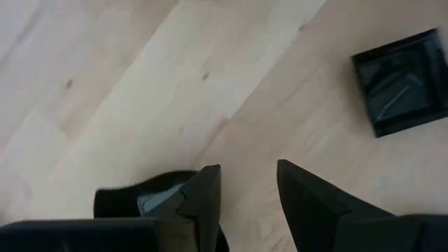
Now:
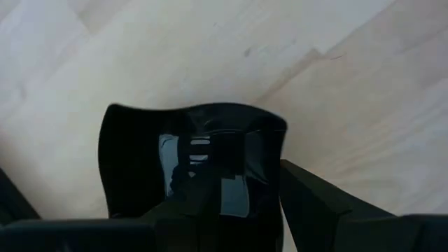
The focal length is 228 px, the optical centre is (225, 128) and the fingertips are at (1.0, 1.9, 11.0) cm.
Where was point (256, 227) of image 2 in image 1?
out of view
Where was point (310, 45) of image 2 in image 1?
[220, 115]
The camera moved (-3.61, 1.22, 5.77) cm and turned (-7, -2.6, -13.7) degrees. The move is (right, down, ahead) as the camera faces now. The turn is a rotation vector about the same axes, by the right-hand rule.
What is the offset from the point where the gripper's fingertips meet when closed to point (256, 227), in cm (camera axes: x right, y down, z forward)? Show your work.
Match in image 1: out of view, so can't triangulate
Depth ≈ 10.6 cm
Right of the camera = (x − centre x) × depth ÷ focal length = (256 − 225) × 10.6 ÷ 228 = 1.4 cm
Down from the camera = (y − centre y) × depth ÷ focal length = (227 − 128) × 10.6 ÷ 228 = 4.6 cm
Offset = (right, down, depth) − fingertips = (1.4, 4.6, 10.6) − (1.0, 1.9, 11.0) = (0.4, 2.7, -0.4) cm
Between the fingers? no
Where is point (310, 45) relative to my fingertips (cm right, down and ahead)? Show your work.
Match in image 1: (220, 115)
Lens distortion: small
With the camera's turn undone = (220, 115) rotated by (7, 2.6, 13.7) degrees = (237, 87)
Disparity in x = 237 − 310 = -73 px
Pixels from centre = 237 − 225 = 12 px
Depth = (focal length × move right − pixels from centre × move ahead) ÷ disparity = (228 × (-3.61) − 12 × 5.77) ÷ (-73) = (-823.08 − 69.24) ÷ (-73) = -892.32 ÷ (-73) = 12.2 cm
Right of the camera = (x − centre x) × depth ÷ focal length = (310 − 225) × 12.2 ÷ 228 = 4.5 cm
Down from the camera = (y − centre y) × depth ÷ focal length = (45 − 128) × 12.2 ÷ 228 = -4.4 cm
Offset = (right, down, depth) − fingertips = (4.5, -4.4, 12.2) − (1.0, 1.9, 11.0) = (3.5, -6.3, 1.2) cm
Between the fingers? no
